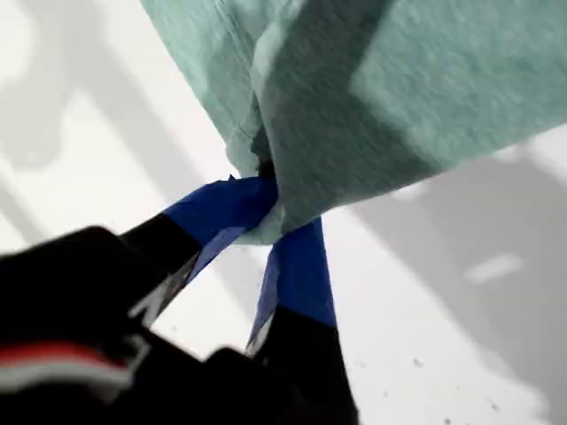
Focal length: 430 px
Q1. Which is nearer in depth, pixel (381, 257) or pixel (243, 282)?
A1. pixel (381, 257)

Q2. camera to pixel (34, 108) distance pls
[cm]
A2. 21.3 centimeters

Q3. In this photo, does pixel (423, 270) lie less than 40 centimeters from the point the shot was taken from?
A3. yep

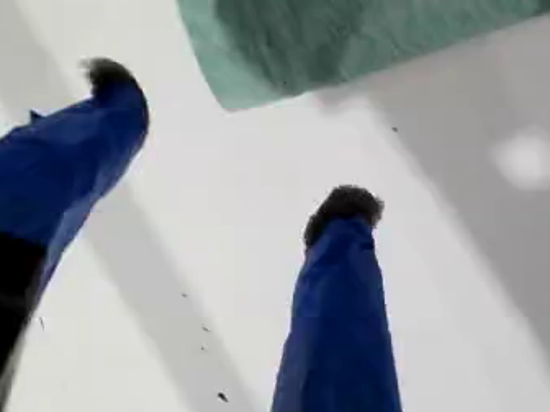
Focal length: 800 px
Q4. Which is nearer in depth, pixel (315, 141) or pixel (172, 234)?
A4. pixel (315, 141)

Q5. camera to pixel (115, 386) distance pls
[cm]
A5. 30.3 centimeters

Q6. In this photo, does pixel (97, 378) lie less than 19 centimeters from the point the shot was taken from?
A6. nope

